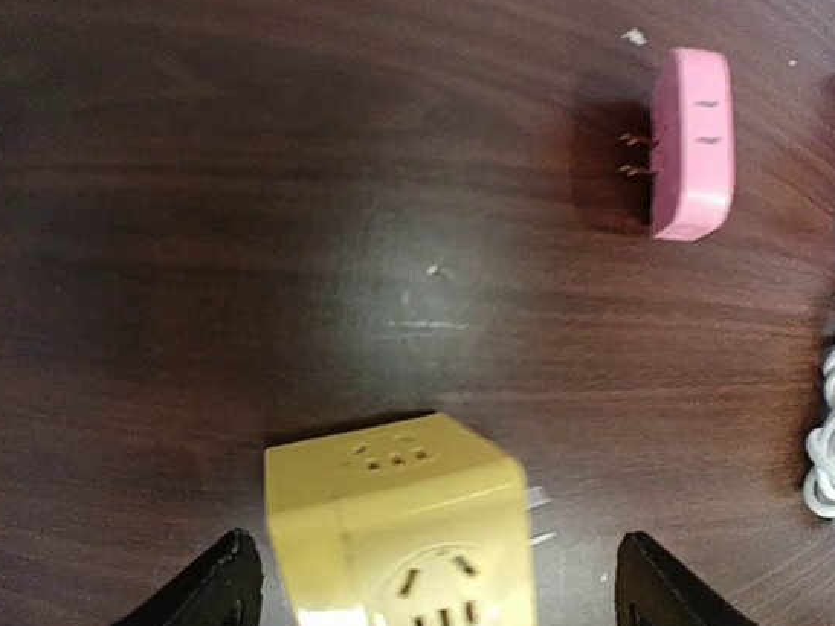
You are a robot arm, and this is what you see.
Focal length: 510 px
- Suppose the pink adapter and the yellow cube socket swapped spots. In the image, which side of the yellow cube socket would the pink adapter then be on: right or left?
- Left
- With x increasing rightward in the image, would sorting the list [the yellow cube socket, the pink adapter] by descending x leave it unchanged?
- No
